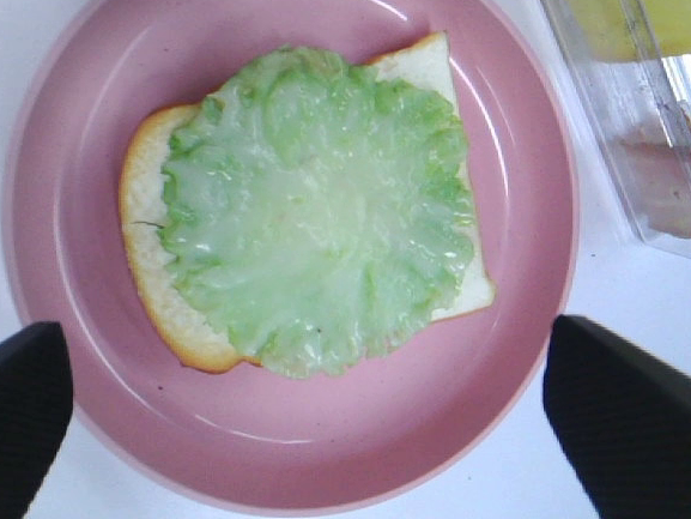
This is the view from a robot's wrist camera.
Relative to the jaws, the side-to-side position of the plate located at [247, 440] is 0.9 inches left.
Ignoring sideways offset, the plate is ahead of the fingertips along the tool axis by 3.2 inches.
